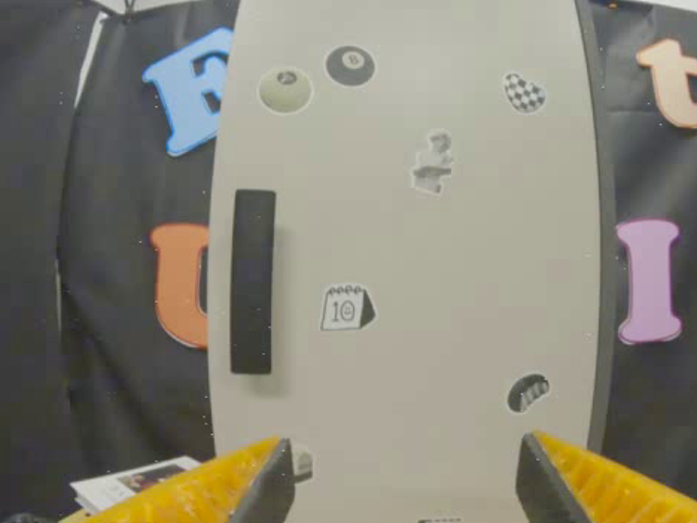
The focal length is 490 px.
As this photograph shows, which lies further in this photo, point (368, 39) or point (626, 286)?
point (626, 286)

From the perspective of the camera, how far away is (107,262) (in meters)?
1.029

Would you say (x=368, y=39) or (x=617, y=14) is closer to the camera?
(x=368, y=39)

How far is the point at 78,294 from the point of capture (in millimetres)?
1039

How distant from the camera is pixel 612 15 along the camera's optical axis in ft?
3.226

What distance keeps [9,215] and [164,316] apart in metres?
0.460

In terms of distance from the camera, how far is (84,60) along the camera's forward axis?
3.468ft

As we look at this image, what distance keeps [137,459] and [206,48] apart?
3.737 feet

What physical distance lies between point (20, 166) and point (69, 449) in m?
0.786

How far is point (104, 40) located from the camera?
109.6 cm

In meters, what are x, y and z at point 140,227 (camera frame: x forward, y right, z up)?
(1.043, -0.476, 0.090)

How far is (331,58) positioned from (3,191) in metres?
0.940

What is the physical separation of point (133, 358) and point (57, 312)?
0.832 feet

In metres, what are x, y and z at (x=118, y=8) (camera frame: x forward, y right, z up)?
(1.165, -0.716, 0.867)

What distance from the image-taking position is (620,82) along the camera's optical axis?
0.962 meters

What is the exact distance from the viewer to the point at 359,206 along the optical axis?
34.8 centimetres

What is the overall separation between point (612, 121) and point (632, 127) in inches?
1.96

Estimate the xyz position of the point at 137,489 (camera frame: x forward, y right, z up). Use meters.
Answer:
(0.687, -0.367, -0.435)

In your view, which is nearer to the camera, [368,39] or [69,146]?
[368,39]

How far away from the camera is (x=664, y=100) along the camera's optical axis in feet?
3.059

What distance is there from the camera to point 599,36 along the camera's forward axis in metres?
0.986
